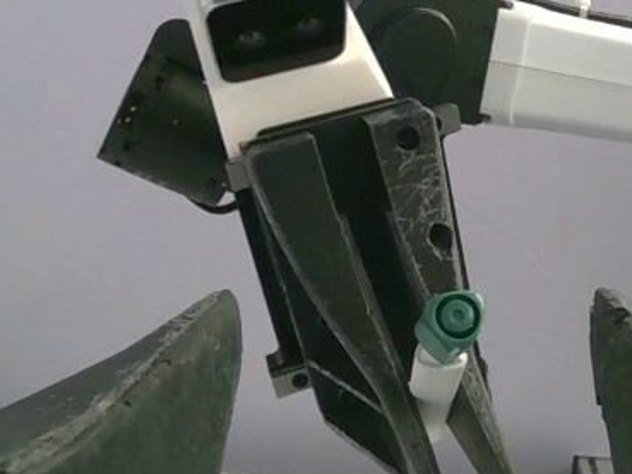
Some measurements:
**Question:** point (403, 298) further from lens than point (441, 406)
a: No
b: Yes
**Answer:** b

**Question:** distance camera point (288, 38)
a: 12.5 centimetres
b: 6.9 centimetres
c: 22.5 centimetres
**Answer:** c

**Question:** Which is the far one, point (14, 194) or point (627, 396)?
a: point (14, 194)
b: point (627, 396)
**Answer:** a

**Question:** depth from camera for point (72, 170)
a: 81.2 centimetres
b: 141.7 centimetres
**Answer:** a

